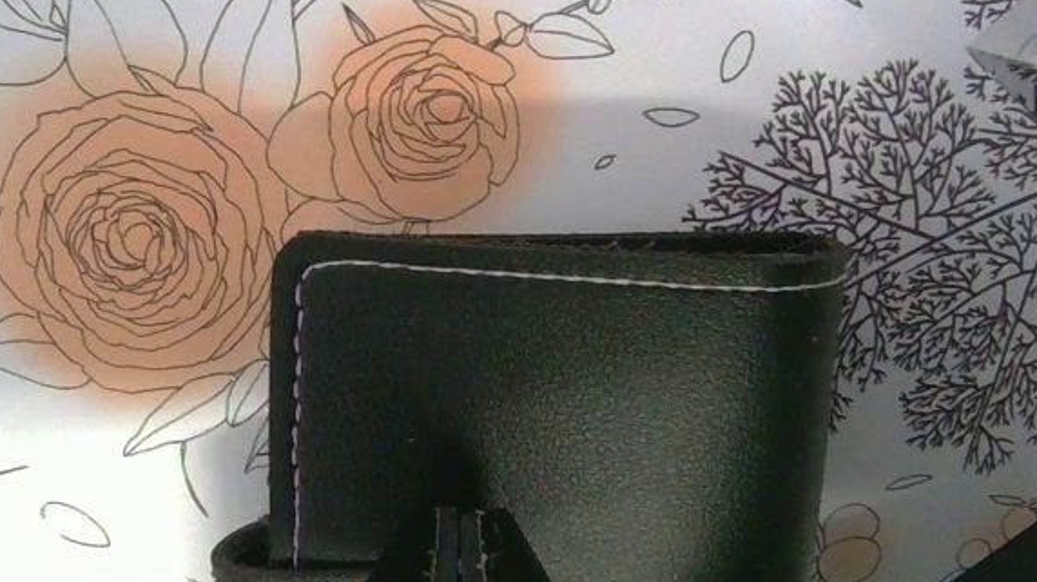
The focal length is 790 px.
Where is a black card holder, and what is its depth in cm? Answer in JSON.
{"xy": [575, 381], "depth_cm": 9.7}
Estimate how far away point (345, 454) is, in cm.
9.7
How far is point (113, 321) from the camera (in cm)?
10.8
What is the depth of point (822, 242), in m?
0.110
